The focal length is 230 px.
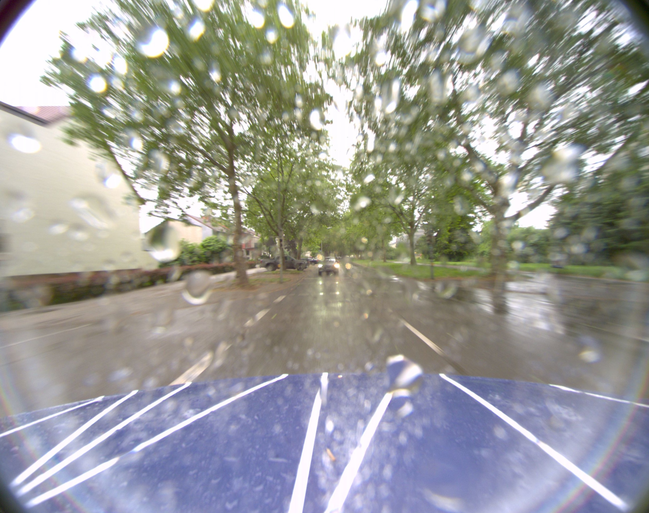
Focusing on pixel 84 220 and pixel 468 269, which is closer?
pixel 84 220

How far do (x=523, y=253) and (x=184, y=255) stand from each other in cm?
4085

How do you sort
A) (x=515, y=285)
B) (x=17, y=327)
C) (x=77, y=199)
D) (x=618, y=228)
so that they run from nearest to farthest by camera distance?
(x=17, y=327), (x=515, y=285), (x=77, y=199), (x=618, y=228)

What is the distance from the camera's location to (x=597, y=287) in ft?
33.2

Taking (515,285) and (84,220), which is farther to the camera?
(84,220)

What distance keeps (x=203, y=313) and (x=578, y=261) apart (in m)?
32.5

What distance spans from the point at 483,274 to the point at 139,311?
19.3 meters

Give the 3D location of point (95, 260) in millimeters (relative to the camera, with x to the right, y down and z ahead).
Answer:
(-16733, 115, 16540)

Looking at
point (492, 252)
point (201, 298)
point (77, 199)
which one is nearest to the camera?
point (201, 298)

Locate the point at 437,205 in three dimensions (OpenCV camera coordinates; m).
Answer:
(11.29, -5.43, 23.00)

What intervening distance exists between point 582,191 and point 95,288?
29295 mm

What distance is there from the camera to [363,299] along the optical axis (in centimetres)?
911

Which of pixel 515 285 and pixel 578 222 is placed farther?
pixel 578 222

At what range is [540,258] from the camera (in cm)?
2763

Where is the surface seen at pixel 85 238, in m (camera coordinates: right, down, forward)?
(-16.74, -1.44, 15.89)

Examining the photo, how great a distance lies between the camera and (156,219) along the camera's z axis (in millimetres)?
12335

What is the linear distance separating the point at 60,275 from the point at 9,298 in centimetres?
777

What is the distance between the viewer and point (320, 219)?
103 ft

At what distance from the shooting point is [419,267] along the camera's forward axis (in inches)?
984

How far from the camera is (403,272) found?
19915 millimetres

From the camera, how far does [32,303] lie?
343 inches

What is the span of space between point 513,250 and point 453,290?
27400 mm

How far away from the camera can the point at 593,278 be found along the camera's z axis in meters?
12.3
